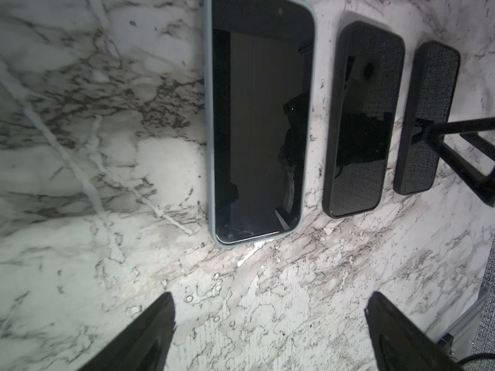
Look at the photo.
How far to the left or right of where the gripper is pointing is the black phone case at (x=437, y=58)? right 17.8 cm
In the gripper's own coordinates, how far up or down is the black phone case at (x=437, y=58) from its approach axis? up 9.2 cm
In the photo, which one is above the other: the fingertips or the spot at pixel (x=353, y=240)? the spot at pixel (x=353, y=240)
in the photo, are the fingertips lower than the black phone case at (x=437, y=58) yes
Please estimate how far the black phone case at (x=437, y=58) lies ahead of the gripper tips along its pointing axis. 19.2 cm
